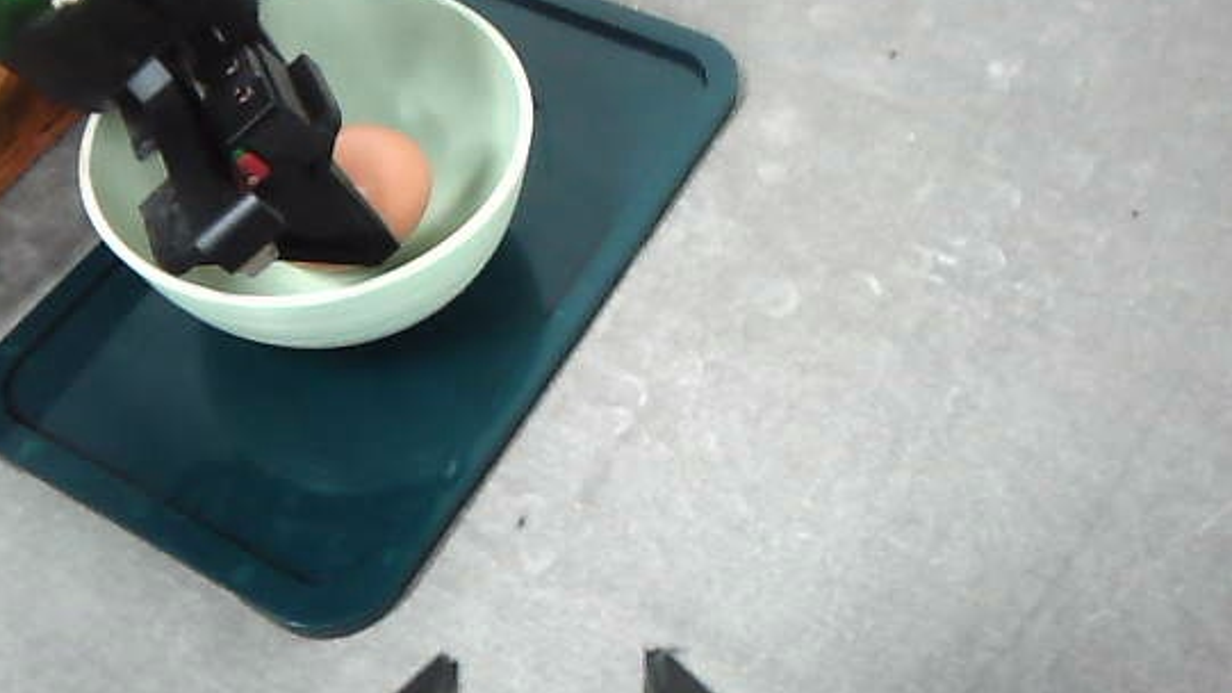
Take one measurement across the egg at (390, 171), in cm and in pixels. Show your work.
Physical span ≈ 3.3 cm
Endpoints: (355, 127), (422, 210)
Apparent span = √((422 - 355)² + (210 - 127)²) = 107 px
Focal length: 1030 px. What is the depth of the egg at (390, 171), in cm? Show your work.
Distance from the camera = focal length × physical span / apparent span = 1030 × 3.3 / 107 = 31.8 cm
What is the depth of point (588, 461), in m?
0.319
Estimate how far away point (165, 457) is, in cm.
32.0
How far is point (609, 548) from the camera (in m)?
0.306
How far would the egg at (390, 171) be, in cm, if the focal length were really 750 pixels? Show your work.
Distance from the camera = focal length × physical span / apparent span = 750 × 3.3 / 107 = 23.1 cm
